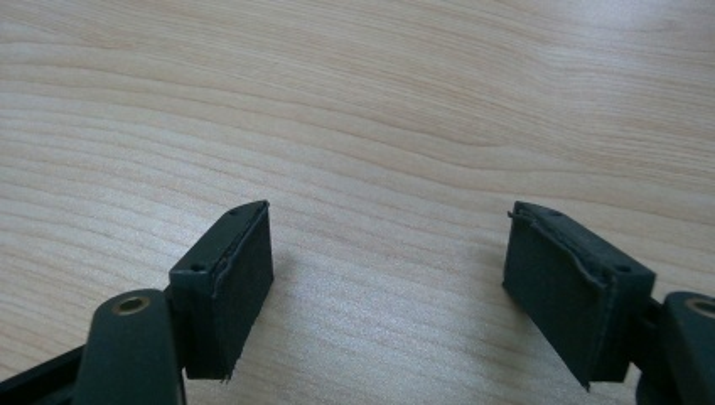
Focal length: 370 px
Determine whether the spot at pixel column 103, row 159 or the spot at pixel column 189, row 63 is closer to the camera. The spot at pixel column 103, row 159.
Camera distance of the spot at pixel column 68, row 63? Approx. 150 mm.
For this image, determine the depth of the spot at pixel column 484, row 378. Approx. 93 mm.
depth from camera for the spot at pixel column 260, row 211 Approx. 87 mm.
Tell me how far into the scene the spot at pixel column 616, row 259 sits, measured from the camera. Approx. 63 mm.
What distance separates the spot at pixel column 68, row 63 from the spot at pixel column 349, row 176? Approx. 130 mm.
